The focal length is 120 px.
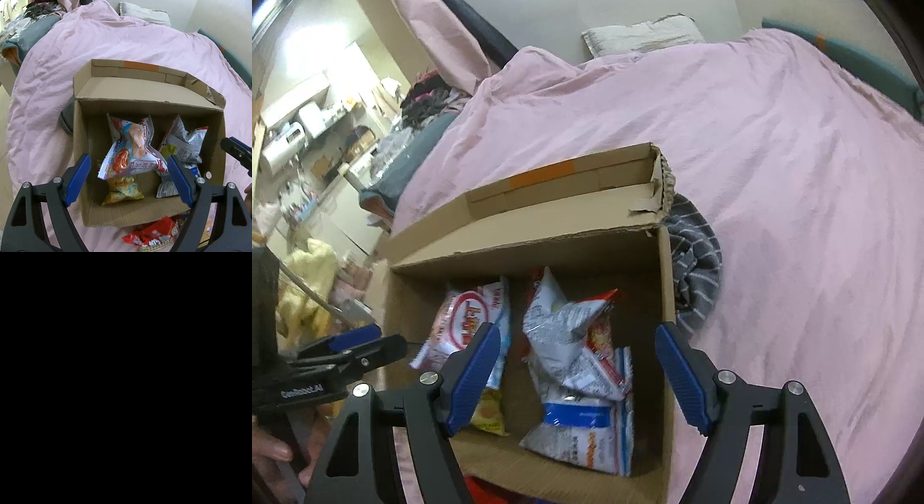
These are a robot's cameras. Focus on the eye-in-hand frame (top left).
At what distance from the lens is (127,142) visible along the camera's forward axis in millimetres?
173

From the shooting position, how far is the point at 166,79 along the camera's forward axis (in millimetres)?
319

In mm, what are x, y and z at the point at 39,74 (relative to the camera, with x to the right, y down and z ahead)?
(-263, -154, 264)

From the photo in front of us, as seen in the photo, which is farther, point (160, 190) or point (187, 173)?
point (160, 190)

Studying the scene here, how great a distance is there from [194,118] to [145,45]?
1.698 ft

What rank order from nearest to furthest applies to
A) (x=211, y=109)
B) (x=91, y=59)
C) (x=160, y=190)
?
(x=211, y=109), (x=160, y=190), (x=91, y=59)

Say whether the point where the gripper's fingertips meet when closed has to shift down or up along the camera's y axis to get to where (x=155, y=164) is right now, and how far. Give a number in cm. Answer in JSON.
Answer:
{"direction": "down", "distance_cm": 2.4}

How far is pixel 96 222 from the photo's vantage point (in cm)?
13.1

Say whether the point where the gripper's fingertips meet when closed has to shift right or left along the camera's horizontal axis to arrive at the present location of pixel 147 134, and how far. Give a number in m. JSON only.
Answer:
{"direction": "right", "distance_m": 0.035}

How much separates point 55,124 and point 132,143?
0.683 feet

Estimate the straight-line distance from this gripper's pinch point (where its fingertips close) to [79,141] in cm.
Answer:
7.1

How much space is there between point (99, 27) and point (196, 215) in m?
0.827

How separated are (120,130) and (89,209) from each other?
0.494 ft

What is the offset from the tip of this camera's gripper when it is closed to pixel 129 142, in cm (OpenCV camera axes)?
(0.3, -1.0, 3.9)

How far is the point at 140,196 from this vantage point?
203 mm

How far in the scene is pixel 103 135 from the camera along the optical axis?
0.240 meters

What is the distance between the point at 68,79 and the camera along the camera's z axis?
31.7 cm

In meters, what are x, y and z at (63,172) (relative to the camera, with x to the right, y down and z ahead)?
(-0.134, 0.100, 0.218)

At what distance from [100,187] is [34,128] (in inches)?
8.66

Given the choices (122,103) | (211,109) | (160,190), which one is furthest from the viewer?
(160,190)

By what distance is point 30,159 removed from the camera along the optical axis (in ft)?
0.693

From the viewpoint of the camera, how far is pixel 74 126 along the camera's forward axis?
0.136 m

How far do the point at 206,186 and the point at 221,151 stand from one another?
20.0 cm

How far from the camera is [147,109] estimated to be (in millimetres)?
188

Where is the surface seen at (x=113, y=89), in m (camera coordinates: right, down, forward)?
(-0.021, -0.059, 0.188)

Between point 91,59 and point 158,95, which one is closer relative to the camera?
point 158,95
